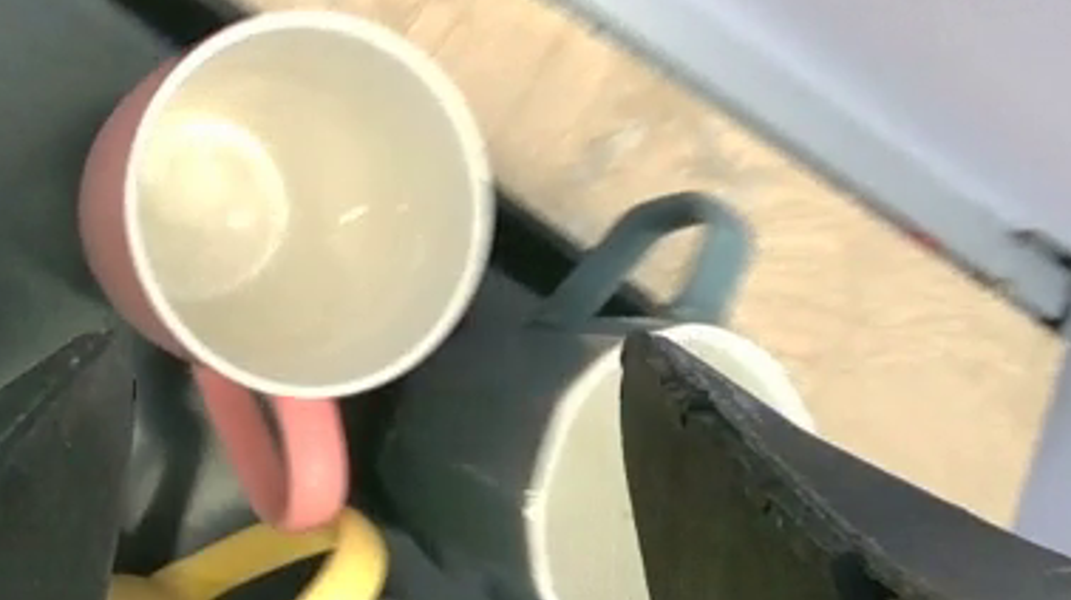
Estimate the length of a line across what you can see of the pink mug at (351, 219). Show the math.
True size: about 8.2 cm
Endpoints: (167, 348), (478, 131)
Apparent size = sqrt((478 - 167)^2 + (348 - 131)^2) = 379 px
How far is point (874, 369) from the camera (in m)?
0.461
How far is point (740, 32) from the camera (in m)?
0.448
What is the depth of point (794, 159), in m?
0.460
